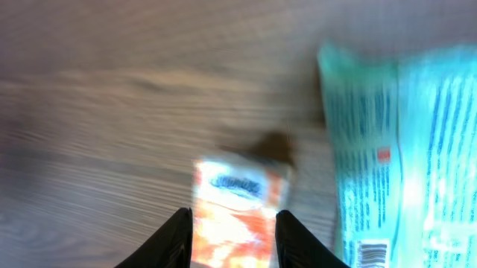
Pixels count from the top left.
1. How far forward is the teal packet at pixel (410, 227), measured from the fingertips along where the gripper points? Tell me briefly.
Around 0.018 metres to go.
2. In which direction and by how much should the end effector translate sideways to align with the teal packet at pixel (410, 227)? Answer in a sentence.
That's 0.087 metres right.
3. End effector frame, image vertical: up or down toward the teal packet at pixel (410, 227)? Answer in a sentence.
That's a move down.
